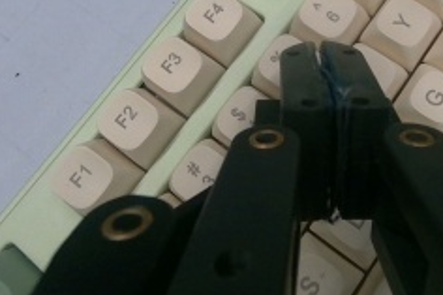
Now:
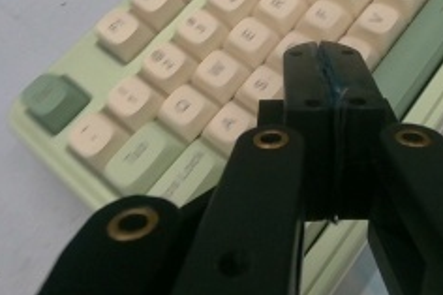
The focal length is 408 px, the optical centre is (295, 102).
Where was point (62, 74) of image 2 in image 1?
[5, 244]
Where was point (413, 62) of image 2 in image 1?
out of view
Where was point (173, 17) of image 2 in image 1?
[166, 146]
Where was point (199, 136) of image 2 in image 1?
out of view
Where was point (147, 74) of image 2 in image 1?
hidden
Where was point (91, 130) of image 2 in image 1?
out of view
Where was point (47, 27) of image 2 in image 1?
out of view
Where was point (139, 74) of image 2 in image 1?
hidden
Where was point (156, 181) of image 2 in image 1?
out of view
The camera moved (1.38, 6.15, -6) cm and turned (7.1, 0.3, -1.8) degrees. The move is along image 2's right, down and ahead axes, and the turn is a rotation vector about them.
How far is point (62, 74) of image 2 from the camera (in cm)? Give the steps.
In image 1: (5, 244)
Lens distortion: small
With the camera's turn undone = (5, 244) rotated by (-7.1, -0.3, 1.8) degrees = (-19, 294)
Disparity in y = 294 − 74 = 220 px
Pixels from centre = 294 − 102 = 192 px
Depth = (focal length × move down − pixels from centre × move ahead) ÷ disparity = (408 × 6.15 − 192 × (-6)) ÷ 220 = (2509.2 − (-1152)) ÷ 220 = 3661.2 ÷ 220 = 16.6 cm
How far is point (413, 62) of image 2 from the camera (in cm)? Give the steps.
In image 1: out of view, so can't triangulate
Depth by eye ≈ 14.8 cm
